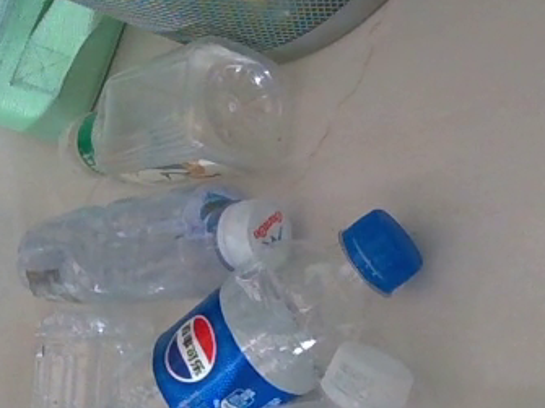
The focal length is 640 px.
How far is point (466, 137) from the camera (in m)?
0.261
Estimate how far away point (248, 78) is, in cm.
30.4
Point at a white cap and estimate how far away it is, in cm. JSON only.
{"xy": [366, 381], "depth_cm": 22.1}
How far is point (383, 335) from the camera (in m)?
0.265
